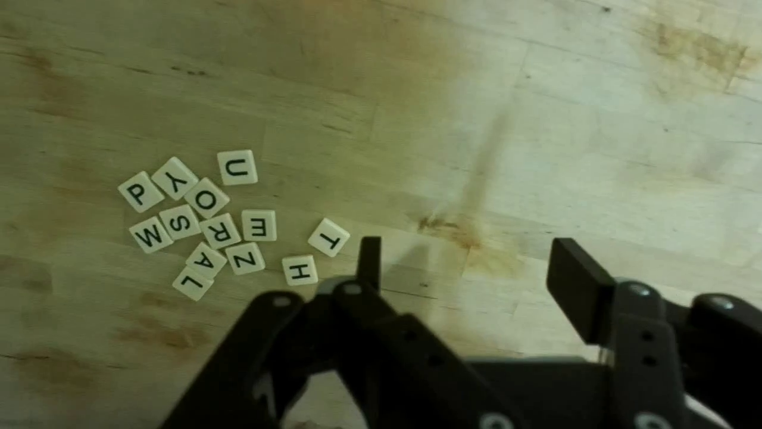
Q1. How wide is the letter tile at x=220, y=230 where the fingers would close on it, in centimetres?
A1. about 2.0 centimetres

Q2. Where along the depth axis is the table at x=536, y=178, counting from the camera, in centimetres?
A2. about 24.9 centimetres

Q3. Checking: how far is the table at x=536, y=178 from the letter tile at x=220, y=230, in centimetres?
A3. about 18.4 centimetres

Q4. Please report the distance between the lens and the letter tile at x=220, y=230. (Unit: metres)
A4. about 0.253 metres

